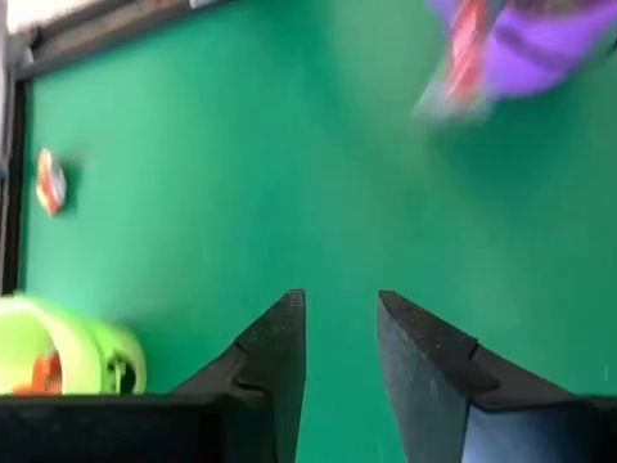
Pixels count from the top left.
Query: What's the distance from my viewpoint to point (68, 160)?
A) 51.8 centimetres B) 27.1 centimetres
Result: A
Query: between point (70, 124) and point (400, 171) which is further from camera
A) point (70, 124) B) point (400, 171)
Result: A
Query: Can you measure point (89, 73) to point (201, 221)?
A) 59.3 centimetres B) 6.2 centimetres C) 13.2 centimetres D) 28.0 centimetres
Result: D
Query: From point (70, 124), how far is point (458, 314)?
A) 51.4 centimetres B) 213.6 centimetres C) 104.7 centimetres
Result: A
